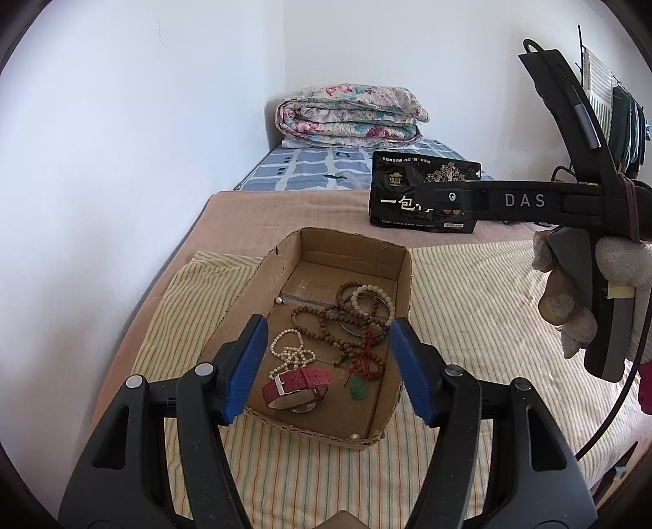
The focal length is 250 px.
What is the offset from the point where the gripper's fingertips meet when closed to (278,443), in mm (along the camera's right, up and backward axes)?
(-46, -142, -56)

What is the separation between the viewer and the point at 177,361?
0.818ft

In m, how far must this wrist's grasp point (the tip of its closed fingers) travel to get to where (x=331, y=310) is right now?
0.19

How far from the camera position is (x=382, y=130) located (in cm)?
108.9

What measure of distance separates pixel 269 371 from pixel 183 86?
0.57 metres

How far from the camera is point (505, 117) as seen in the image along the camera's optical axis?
1330 millimetres

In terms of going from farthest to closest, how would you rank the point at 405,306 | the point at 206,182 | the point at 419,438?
the point at 206,182, the point at 405,306, the point at 419,438

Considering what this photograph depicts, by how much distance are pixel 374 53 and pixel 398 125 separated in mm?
655

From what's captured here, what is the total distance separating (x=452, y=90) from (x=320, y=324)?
5.902ft

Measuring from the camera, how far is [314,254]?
1.265 ft

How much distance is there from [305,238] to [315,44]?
4.988 feet

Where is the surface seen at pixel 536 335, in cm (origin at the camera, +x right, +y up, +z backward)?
(30.8, -11.5, -25.9)

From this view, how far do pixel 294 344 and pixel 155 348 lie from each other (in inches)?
7.55

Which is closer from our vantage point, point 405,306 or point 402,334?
point 402,334

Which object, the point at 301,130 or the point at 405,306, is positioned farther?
the point at 301,130

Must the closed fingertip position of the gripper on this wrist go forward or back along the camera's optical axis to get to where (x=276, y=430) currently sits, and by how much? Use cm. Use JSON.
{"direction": "forward", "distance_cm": 6.7}

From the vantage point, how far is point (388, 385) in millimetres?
211

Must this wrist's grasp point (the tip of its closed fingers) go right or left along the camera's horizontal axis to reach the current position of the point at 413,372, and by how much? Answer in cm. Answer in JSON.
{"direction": "right", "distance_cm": 3.1}

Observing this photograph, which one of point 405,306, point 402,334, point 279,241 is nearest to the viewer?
point 402,334

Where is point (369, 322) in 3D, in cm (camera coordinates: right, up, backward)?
(4.8, -7.3, -27.4)

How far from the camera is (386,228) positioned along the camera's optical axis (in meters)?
0.49

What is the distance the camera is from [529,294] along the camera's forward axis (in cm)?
32.2

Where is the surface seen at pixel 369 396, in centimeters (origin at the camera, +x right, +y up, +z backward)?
(4.3, -14.1, -22.5)

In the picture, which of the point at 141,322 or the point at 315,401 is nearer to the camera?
the point at 315,401

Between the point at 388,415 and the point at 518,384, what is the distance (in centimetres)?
13.6

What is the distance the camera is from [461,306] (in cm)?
31.9

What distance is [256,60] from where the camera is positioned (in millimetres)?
789
